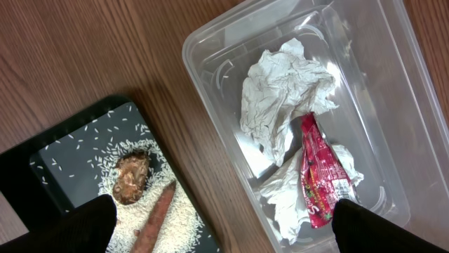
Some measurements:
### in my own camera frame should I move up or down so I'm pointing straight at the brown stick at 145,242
In the camera picture, the jaws need to travel toward the brown stick at 145,242 by going down.

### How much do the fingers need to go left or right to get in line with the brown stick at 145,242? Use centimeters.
The left/right displacement of the brown stick at 145,242 relative to the tool tip is 10 cm left.

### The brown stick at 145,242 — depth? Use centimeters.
From the lens, the brown stick at 145,242 is about 29 cm away.

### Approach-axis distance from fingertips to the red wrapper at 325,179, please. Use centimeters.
The forward offset of the red wrapper at 325,179 from the gripper's fingertips along the approach axis is 15 cm.

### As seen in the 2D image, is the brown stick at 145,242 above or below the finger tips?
The brown stick at 145,242 appears below the finger tips in the 2D image.

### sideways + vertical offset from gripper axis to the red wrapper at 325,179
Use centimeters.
The sideways and vertical offset from the gripper's axis to the red wrapper at 325,179 is 12 cm right and 10 cm down.

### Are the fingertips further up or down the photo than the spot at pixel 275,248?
In the photo, the fingertips appear further up.

